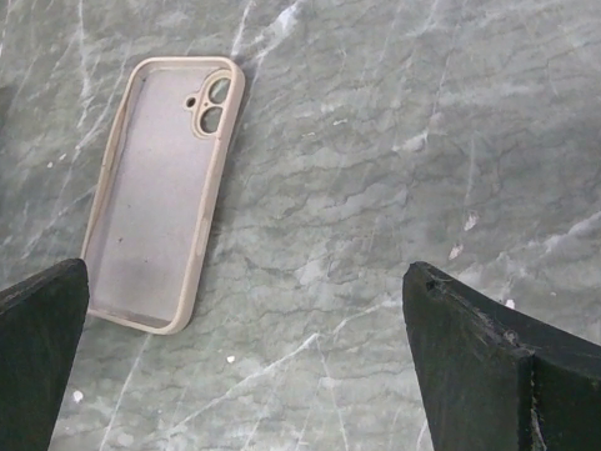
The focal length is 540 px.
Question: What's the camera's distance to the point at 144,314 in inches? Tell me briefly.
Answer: 11.3 in or so.

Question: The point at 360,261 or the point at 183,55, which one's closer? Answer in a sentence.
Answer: The point at 360,261 sits closer.

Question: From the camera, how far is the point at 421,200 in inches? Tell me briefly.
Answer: Maybe 9.8 in.

